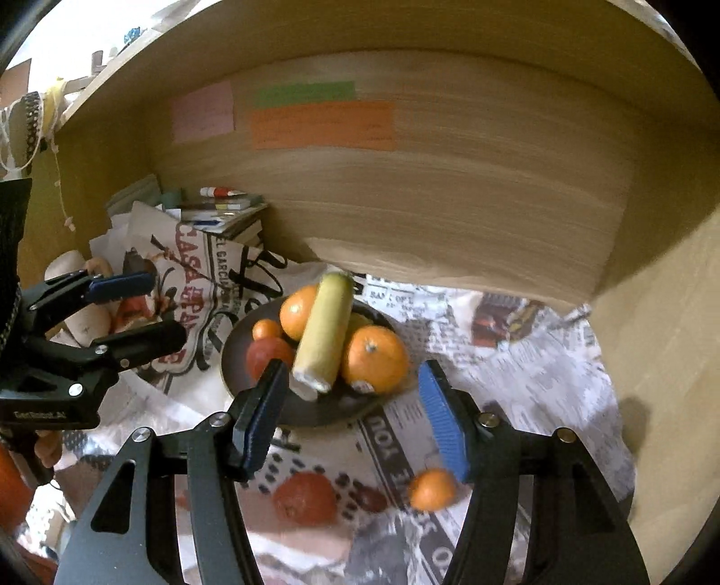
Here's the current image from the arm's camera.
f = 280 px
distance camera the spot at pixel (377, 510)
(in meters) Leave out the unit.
0.172
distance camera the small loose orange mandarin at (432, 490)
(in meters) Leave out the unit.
0.161
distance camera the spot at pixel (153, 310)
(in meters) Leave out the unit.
0.347
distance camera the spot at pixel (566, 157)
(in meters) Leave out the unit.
0.217
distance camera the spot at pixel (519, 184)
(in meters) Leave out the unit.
0.263
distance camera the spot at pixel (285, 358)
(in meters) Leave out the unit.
0.254
